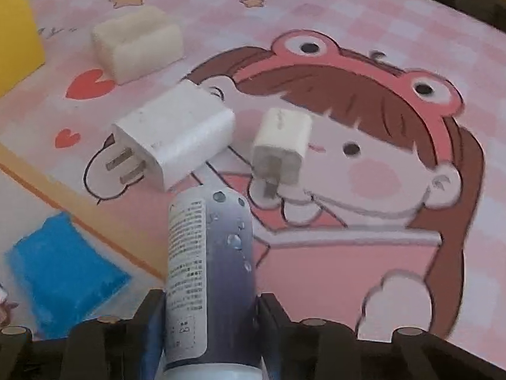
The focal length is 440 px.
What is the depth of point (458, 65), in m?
0.288
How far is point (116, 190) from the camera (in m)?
0.229
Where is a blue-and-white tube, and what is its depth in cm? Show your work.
Position in the image: (209, 277)
Edge pixels: (165, 291), (256, 295)
Size in pixels = √((256 - 165)² + (295 - 291)²) = 91 px
Actual size ≈ 2.8 cm
Distance from the camera = focal length × actual size / size in pixels = 440 × 2.8 / 91 = 13.5 cm
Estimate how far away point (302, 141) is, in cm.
21.0
